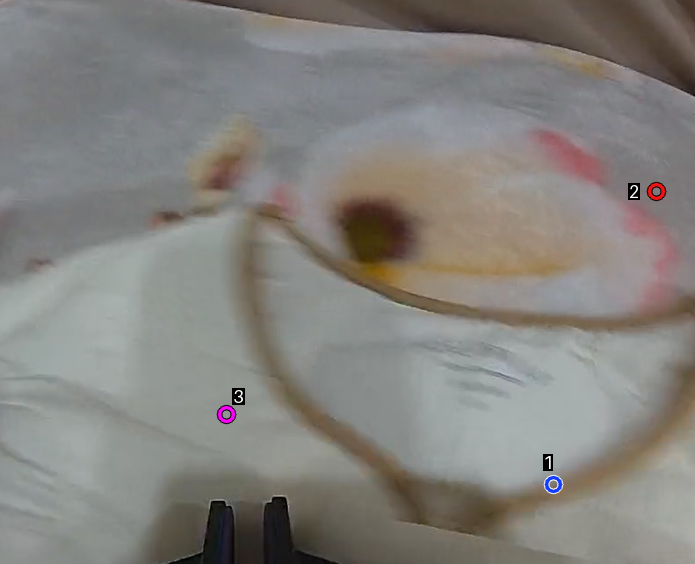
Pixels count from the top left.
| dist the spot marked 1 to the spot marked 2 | 15 centimeters. |
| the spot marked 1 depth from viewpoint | 14 centimeters. |
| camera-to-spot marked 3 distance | 15 centimeters. |
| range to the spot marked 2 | 22 centimeters. |
